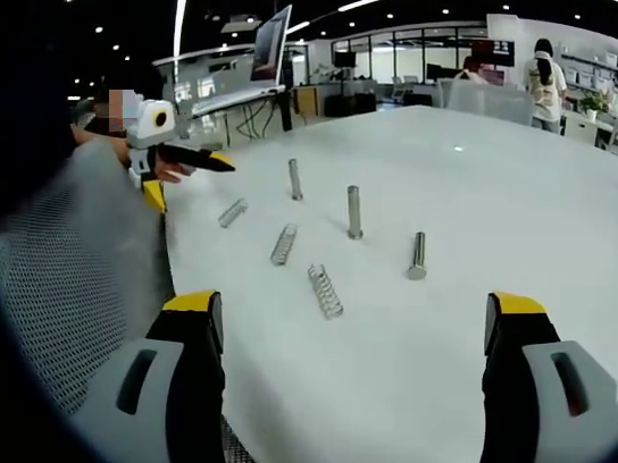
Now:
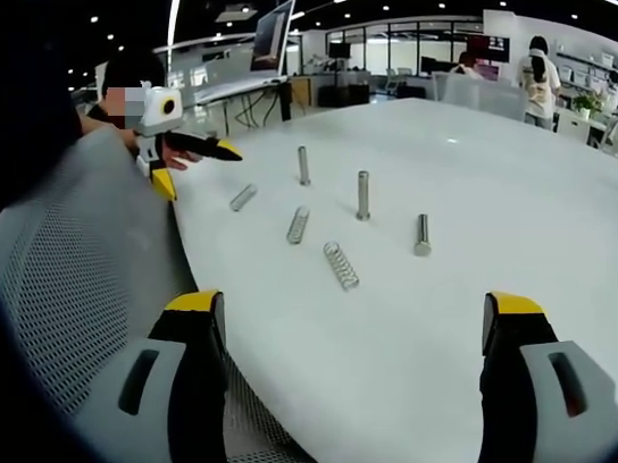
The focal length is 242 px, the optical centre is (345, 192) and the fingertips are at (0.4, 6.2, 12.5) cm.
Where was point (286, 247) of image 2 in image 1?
[271, 269]
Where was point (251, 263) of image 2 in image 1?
[236, 282]
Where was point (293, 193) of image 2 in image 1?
[284, 209]
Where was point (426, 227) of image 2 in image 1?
[423, 247]
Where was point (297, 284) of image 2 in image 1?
[280, 307]
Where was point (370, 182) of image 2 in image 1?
[366, 195]
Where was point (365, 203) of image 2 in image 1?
[356, 220]
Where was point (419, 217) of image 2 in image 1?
[416, 236]
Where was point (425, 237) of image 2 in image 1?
[421, 260]
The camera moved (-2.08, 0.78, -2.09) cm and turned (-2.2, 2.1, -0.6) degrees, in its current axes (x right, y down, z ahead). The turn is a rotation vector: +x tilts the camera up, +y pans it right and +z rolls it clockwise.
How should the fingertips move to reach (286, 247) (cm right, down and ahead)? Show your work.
In image 1: (271, 269)
Lens distortion: too large to triangulate
Depth ≈ 24.4 cm
Right of the camera ≈ -6.2 cm
Down from the camera ≈ 5.9 cm
Offset = (right, down, depth) − fingertips = (-6.2, 5.9, 24.4) − (0.4, 6.2, 12.5) = (-6.6, -0.3, 11.9) cm
Between the fingers? no
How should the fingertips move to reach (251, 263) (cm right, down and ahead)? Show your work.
In image 1: (236, 282)
Lens distortion: too large to triangulate
Depth ≈ 22.2 cm
Right of the camera ≈ -9.5 cm
Down from the camera ≈ 7.2 cm
Offset = (right, down, depth) − fingertips = (-9.5, 7.2, 22.2) − (0.4, 6.2, 12.5) = (-9.9, 1.0, 9.7) cm
Between the fingers? no
